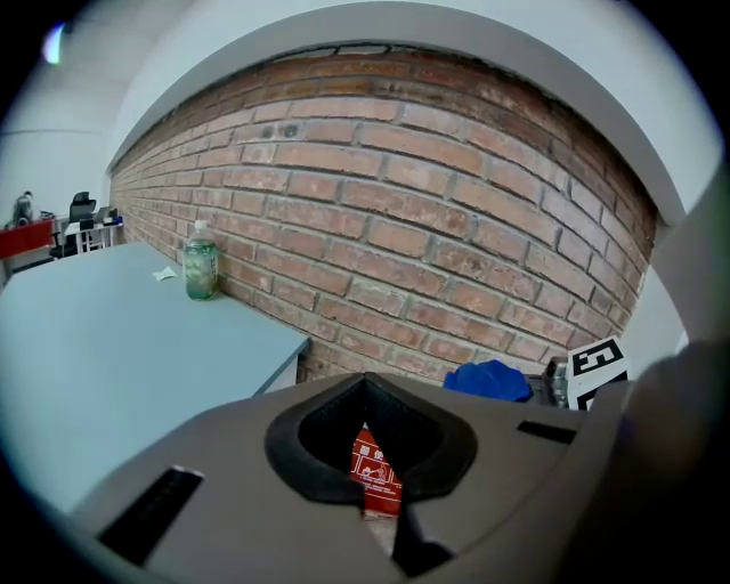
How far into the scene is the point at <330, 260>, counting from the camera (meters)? 0.339 m
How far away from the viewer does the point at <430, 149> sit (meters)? 0.244 m
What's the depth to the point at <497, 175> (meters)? 0.228 m
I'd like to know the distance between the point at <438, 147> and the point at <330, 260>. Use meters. 0.295 m
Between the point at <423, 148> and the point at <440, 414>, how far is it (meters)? 0.362 m
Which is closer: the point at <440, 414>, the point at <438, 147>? the point at <440, 414>
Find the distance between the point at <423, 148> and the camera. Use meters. 0.246 m
